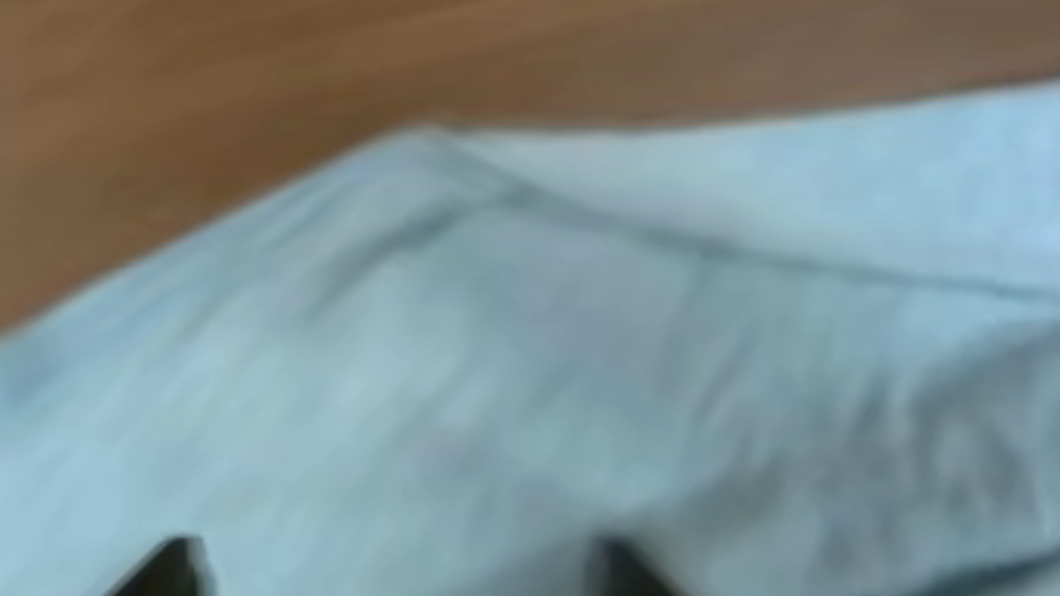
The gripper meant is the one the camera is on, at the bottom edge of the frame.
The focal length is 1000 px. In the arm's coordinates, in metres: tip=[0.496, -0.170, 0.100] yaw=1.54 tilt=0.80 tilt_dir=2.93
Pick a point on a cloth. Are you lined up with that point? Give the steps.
Cloth: at (907, 354)
Spot straight below the gripper: (296, 576)
Gap right in the image ≈ 0.145 m
Gap up in the image ≈ 0.052 m
Image right, in the arm's axes = (cos(yaw), sin(yaw)) = (cos(1.54), sin(1.54)) = (0.031, 1.000)
Image up, in the arm's axes = (-sin(yaw), cos(yaw)) = (-1.000, 0.031)
Move = gap right × image right + gap up × image up = 0.145 × (0.031, 1.000) + 0.052 × (-1.000, 0.031) = (-0.048, 0.147) m
New position = tip + move = (0.496, -0.170) + (-0.048, 0.147) = (0.448, -0.023) m
Length of the move = √((-0.048)² + 0.147²) = 0.155 m
Lined up (within 0.02 m)? 0.155 ≥ 0.02, so no
